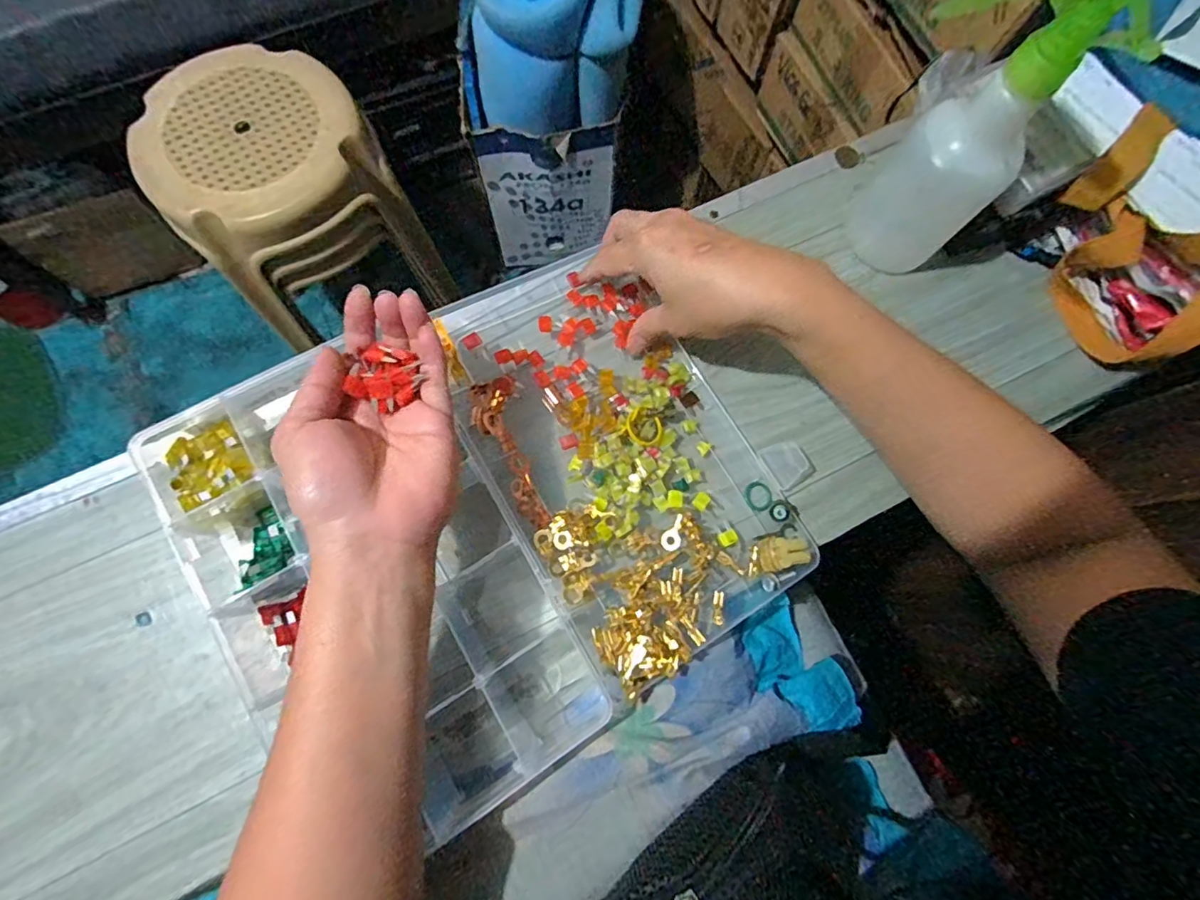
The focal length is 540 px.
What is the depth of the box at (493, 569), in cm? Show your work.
Edge pixels: (264, 734), (804, 451)
True size ≈ 38.6 cm
Size in pixels = √((804 − 264)² + (734 − 451)²) = 610 px
Distance from the camera = focal length × true size ÷ size in pixels = 540 × 38.6 ÷ 610 = 34.2 cm
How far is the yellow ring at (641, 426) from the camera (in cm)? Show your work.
Edge pixels: (644, 407), (644, 446)
True size ≈ 2.6 cm
Size in pixels = 446 − 407 = 39 px
Distance from the camera = focal length × true size ÷ size in pixels = 540 × 2.6 ÷ 39 = 36.0 cm
